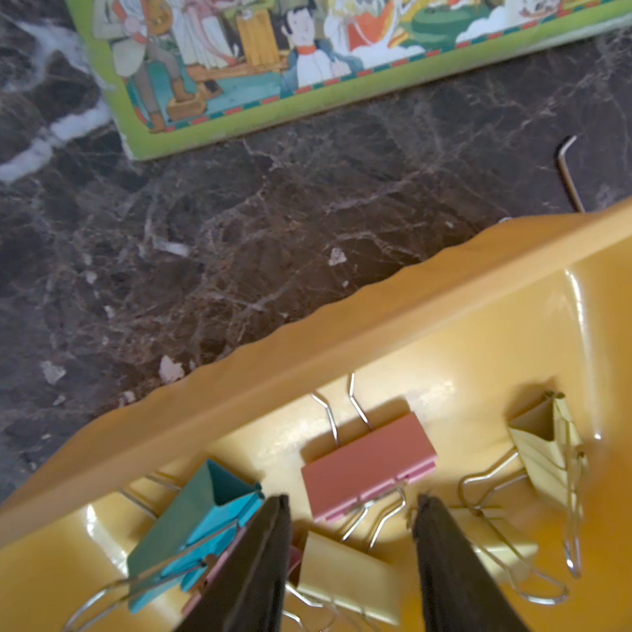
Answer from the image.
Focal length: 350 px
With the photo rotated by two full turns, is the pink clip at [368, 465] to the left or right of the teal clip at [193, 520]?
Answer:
right
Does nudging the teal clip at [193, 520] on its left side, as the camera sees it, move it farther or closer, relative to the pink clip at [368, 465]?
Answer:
closer
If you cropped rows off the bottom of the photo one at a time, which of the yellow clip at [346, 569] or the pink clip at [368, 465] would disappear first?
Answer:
the yellow clip
